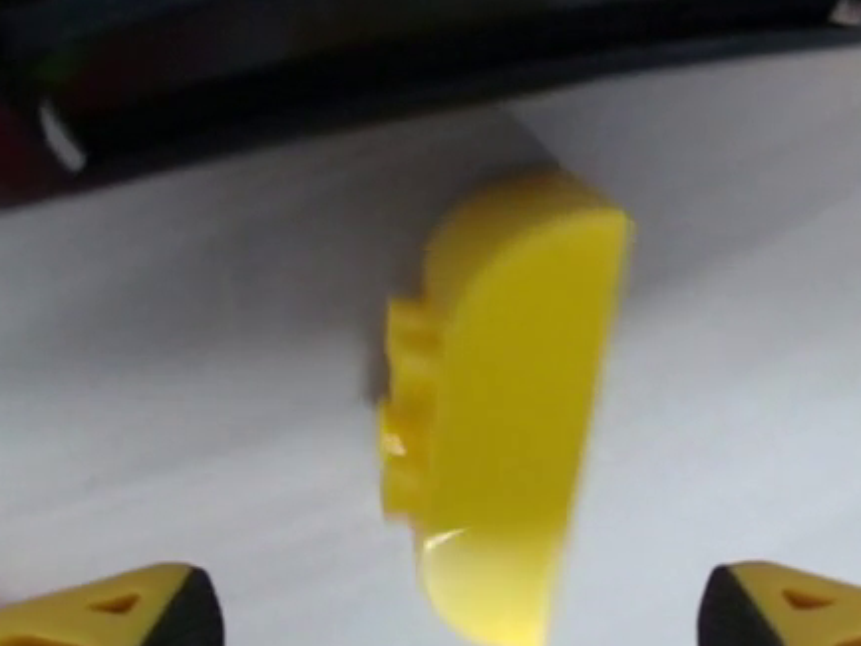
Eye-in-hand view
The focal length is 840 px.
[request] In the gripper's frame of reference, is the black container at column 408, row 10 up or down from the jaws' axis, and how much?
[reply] Move the gripper 7 cm up.
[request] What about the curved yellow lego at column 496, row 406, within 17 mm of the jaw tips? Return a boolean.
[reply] False
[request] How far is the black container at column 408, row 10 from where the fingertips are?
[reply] About 7 cm straight-line.
